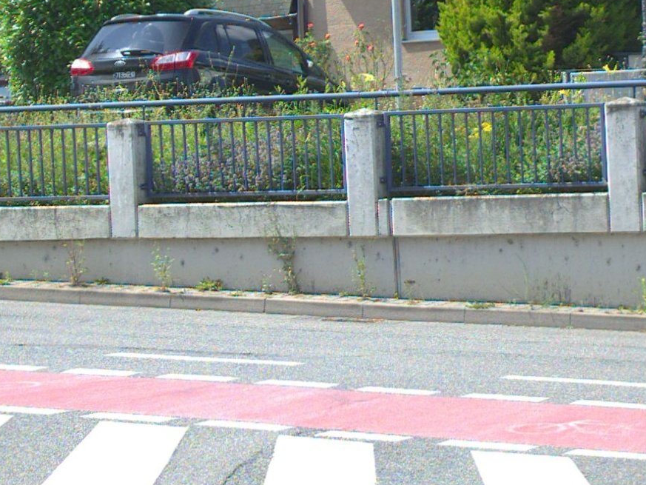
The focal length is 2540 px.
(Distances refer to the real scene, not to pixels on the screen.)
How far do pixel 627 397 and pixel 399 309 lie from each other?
7.23 meters

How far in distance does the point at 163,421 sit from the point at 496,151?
10204 millimetres

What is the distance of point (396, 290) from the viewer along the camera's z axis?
78.2 ft

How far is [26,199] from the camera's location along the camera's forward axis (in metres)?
25.6

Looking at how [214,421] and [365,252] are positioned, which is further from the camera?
[365,252]

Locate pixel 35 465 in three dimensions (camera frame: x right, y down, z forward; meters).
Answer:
(-1.39, 1.06, 12.21)

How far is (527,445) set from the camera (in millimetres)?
13565

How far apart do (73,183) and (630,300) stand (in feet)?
20.1

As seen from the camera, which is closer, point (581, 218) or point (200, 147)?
point (581, 218)

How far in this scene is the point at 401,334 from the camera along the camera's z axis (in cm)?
2147

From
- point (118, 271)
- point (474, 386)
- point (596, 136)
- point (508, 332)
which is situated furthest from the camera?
point (118, 271)

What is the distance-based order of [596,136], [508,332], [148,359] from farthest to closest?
[596,136] > [508,332] > [148,359]

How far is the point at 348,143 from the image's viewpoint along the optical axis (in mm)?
24555

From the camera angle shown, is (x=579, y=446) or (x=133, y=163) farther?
(x=133, y=163)

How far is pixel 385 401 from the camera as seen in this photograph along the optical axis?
51.6 feet

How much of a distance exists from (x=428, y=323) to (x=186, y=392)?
7.41 metres

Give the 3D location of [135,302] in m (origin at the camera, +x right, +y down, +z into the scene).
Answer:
(-1.81, 0.58, 24.51)

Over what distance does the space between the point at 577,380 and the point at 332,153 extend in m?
7.57

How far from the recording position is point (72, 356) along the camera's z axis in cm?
1802

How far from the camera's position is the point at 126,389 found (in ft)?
52.0

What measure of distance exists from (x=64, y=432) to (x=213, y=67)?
581 inches

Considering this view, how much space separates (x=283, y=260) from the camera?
24.4m

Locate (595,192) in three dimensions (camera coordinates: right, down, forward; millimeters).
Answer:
(2497, -450, 23260)
